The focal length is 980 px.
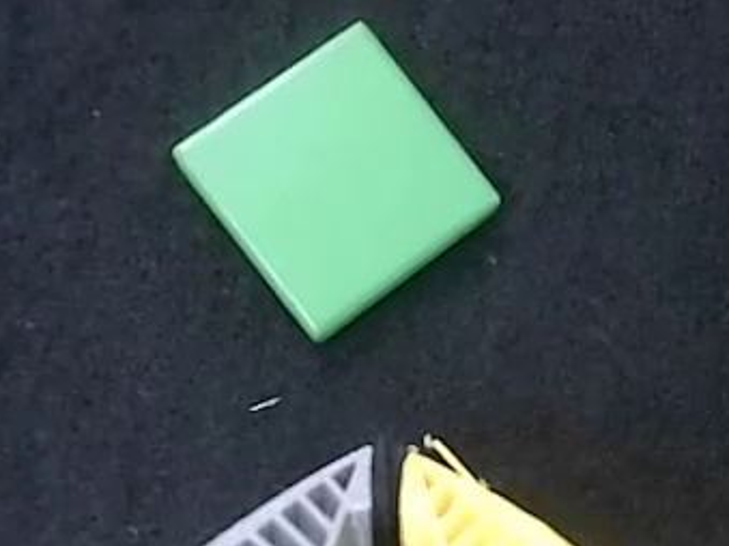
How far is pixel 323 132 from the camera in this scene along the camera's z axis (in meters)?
0.147

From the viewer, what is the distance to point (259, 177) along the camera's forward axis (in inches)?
5.72

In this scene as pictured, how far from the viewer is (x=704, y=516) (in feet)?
0.477

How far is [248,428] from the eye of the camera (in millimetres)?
146

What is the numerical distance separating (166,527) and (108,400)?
2.0 centimetres

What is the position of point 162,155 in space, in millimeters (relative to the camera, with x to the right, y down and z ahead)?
(-30, -18, 153)

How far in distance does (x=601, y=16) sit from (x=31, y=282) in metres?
0.098

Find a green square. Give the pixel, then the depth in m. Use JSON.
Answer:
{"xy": [338, 177], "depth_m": 0.146}

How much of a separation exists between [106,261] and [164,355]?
17 millimetres

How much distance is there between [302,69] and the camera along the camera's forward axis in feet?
0.486

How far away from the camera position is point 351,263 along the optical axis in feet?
0.471

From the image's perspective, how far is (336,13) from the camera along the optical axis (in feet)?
0.517

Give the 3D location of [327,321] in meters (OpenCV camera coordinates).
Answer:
(-0.005, 0.007, 0.142)

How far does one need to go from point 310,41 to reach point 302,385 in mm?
54

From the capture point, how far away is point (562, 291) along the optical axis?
0.495 feet
